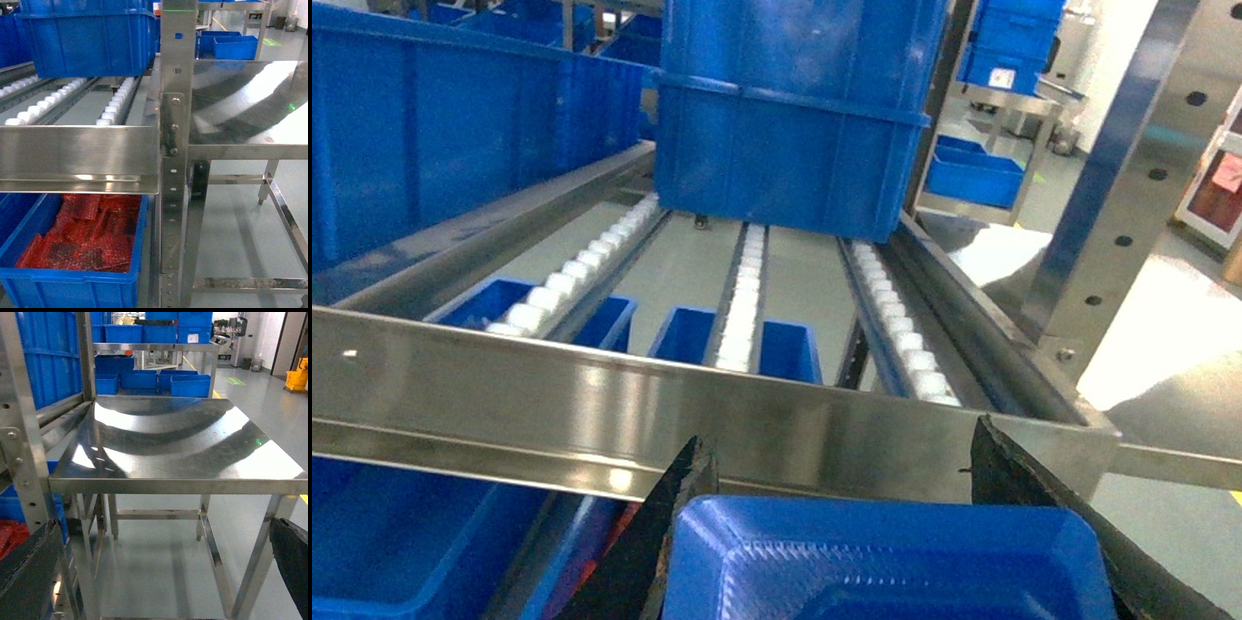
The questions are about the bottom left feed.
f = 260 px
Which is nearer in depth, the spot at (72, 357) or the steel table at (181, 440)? the steel table at (181, 440)
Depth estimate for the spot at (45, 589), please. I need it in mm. 86 millimetres
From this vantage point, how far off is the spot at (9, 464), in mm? 439 millimetres
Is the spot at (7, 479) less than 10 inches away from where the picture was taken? nope
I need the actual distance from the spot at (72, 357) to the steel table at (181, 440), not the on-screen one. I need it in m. 0.576 metres
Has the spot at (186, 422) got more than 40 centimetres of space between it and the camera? yep
